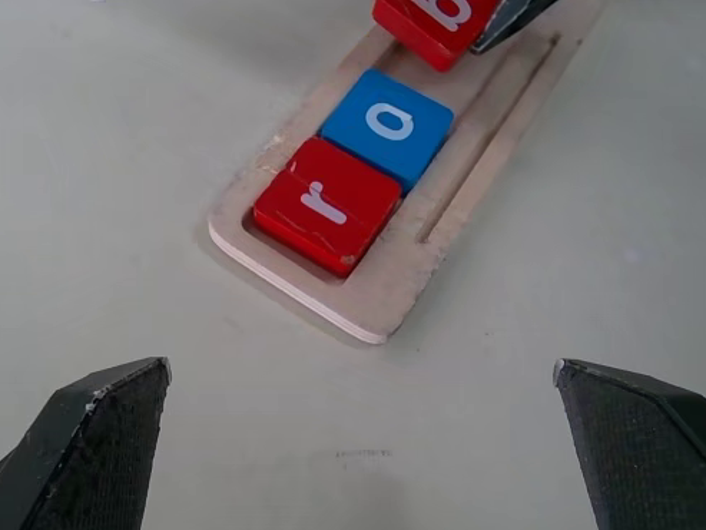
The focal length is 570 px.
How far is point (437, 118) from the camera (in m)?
0.163
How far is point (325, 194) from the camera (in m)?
0.150
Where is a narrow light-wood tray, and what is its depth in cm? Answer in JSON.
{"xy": [494, 90], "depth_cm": 17.6}
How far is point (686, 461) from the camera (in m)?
0.067
